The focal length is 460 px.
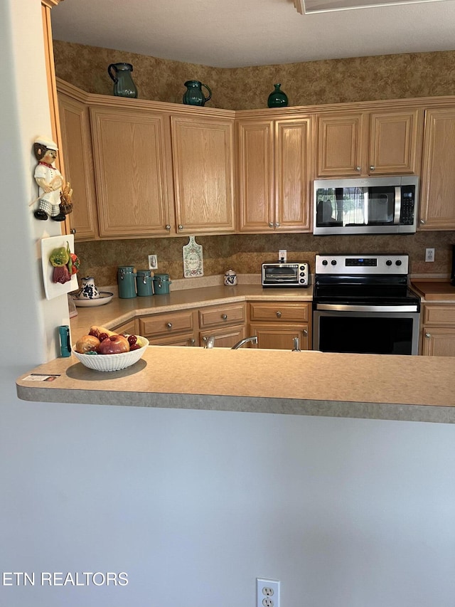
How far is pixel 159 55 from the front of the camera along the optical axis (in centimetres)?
348

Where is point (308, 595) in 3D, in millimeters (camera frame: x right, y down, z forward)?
(255, 920, 1456)

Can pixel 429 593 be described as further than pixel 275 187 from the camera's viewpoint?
No

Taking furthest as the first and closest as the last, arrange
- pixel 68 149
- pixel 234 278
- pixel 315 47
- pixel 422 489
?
pixel 234 278
pixel 315 47
pixel 68 149
pixel 422 489

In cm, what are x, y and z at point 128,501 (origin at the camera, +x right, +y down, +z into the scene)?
(-33, 65, 151)

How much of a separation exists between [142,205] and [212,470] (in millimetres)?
2292

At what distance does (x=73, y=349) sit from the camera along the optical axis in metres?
1.58

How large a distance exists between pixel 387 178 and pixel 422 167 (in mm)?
263

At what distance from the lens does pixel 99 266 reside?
3.51 m

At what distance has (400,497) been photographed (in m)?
1.34

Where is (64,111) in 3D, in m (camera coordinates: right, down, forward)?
(-0.96, -1.13, 2.72)

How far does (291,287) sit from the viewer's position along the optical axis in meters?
3.74

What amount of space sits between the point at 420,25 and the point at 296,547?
10.3 feet

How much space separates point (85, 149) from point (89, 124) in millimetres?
174

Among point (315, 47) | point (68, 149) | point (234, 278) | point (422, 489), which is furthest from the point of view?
point (234, 278)

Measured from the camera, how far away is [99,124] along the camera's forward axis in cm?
308

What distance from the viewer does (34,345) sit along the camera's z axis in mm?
1530

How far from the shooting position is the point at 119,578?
61.6 inches

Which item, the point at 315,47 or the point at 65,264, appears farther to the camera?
the point at 315,47

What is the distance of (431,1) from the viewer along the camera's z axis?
2297 millimetres

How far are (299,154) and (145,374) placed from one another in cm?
264

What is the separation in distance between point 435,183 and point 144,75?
2324 mm
